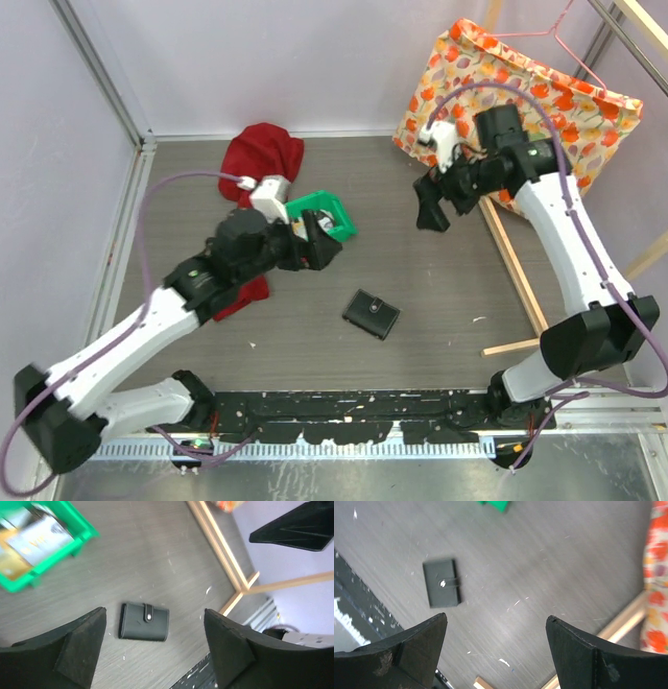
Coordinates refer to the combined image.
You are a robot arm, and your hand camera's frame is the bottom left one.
**What forward distance along the tool axis separates the fingertips from the credit cards located at (37,535)? [cm] No need to be exact.**
Approx. 18cm.

**Side of the credit cards located at (37,535) with respect to the end effector: left or right?**
Left.

